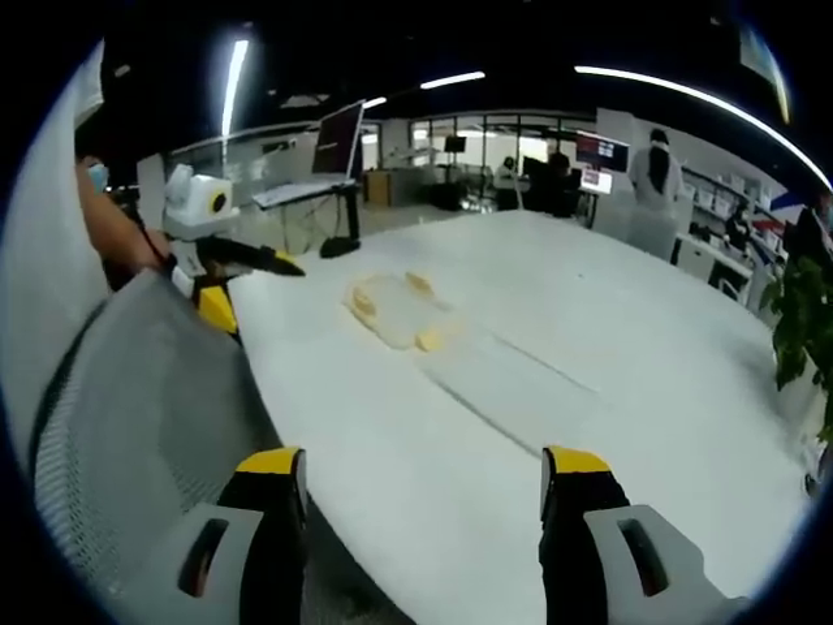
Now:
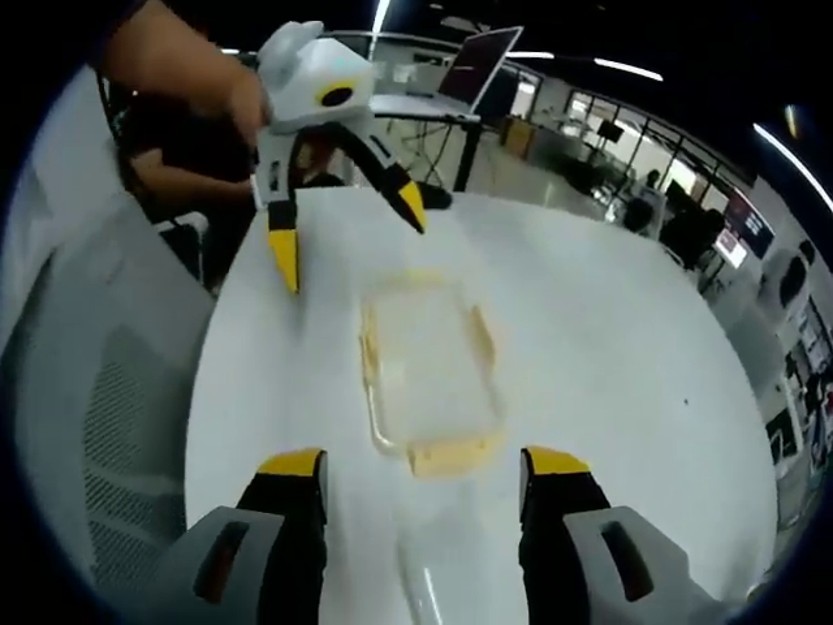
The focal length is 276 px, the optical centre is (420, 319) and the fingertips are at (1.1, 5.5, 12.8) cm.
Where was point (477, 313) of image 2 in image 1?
[414, 276]
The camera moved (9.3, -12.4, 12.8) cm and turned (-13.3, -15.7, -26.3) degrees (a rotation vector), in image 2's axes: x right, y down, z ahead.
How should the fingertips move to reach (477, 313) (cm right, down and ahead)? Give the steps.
In image 1: (414, 276)
Lens distortion: small
Without the rotation = (414, 276) rotated by (13.3, 15.7, 26.3) degrees = (529, 226)
Shift in y = 226 - 313 = -87 px
Pixels from centre = 226 - 319 = -93 px
Depth = (focal length * move down - pixels from centre * move ahead) / shift = (276 * (-12.4) - (-93) * 12.8) / (-87) = (-3422.4 - (-1190.4)) / (-87) = -2232 / (-87) = 25.7 cm
Right of the camera = (x - centre x) * depth / focal length = (477 - 420) * 25.7 / 276 = 5.3 cm
Down from the camera = (y - centre y) * depth / focal length = (313 - 319) * 25.7 / 276 = -0.6 cm
From the fingertips = (right, down, depth) - fingertips = (5.3, -0.6, 25.7) - (1.1, 5.5, 12.8) = (4.2, -6.1, 12.9) cm
Between the fingers? no
